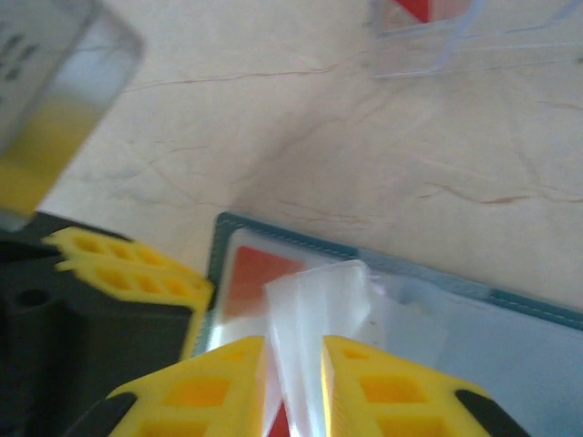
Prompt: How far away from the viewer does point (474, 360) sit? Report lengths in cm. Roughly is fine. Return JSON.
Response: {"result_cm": 12}

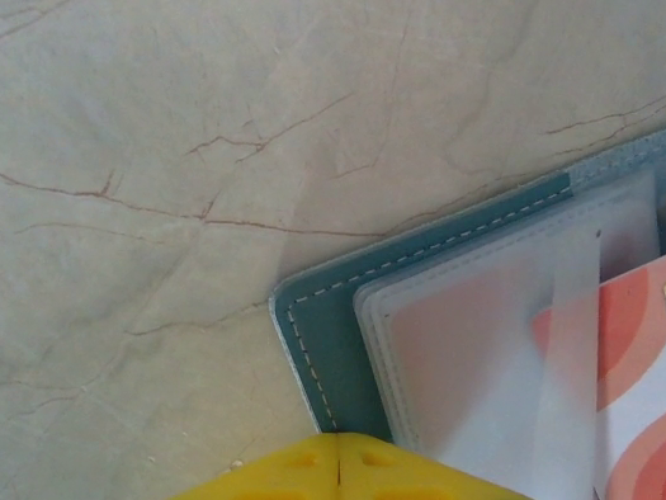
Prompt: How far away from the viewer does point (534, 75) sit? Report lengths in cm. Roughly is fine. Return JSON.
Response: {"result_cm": 9}

